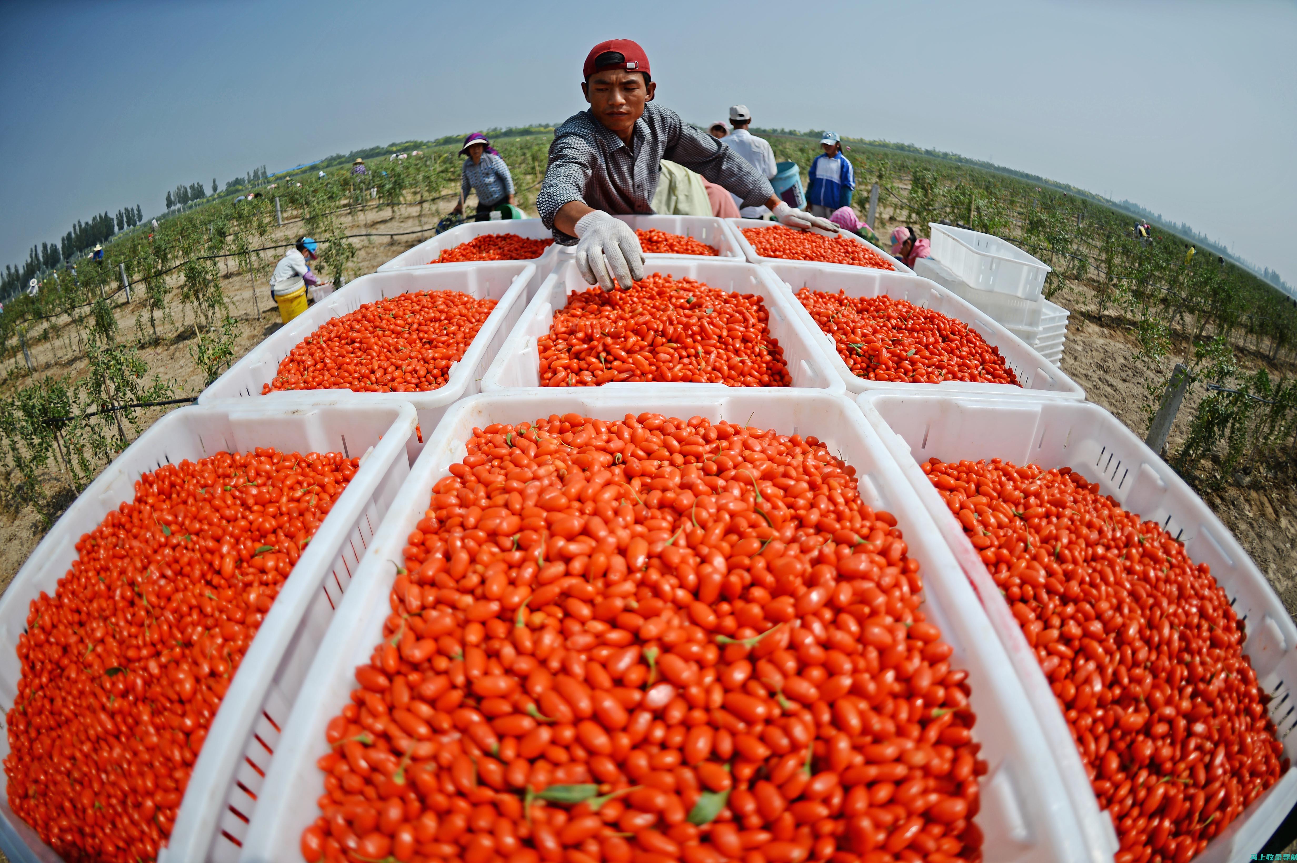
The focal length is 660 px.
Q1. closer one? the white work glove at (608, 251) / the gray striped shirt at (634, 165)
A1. The white work glove

